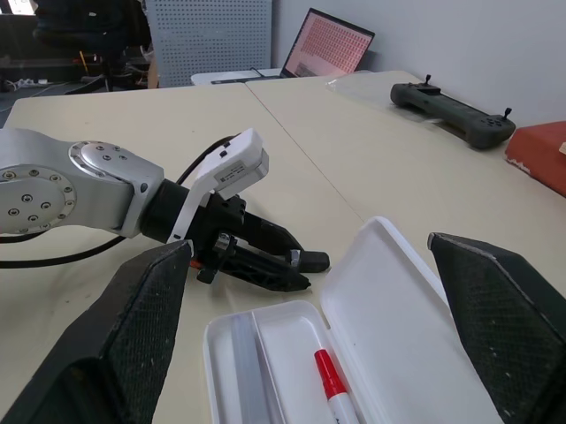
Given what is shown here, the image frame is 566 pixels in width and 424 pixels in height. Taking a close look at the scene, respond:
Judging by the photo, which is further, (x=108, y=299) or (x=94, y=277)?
(x=94, y=277)

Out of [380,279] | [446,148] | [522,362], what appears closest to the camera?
[522,362]

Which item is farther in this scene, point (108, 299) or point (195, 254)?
point (195, 254)

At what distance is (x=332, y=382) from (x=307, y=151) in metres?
0.344

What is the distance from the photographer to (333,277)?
0.263 m

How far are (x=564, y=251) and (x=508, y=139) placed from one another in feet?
0.895

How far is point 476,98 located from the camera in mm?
703

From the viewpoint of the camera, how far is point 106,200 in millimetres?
250

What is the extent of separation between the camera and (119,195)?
0.825 feet

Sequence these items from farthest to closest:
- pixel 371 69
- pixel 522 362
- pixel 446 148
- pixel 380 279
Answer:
pixel 371 69 → pixel 446 148 → pixel 380 279 → pixel 522 362

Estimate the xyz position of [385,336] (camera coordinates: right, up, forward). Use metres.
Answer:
(0.066, -0.076, 0.217)

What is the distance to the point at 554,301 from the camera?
63 millimetres

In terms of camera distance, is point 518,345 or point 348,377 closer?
point 518,345

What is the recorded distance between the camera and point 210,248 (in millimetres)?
267

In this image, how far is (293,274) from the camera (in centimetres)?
28.7

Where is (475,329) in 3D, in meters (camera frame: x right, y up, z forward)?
(0.046, -0.027, 0.080)

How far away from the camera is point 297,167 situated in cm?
46.9

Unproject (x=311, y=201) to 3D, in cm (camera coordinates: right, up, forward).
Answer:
(3.8, 1.4, 40.7)

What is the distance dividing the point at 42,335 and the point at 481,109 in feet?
2.606

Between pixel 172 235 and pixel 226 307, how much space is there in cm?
7.5

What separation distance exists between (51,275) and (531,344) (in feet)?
1.096

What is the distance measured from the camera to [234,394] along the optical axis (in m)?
0.228

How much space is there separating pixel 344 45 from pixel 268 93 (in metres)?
0.433
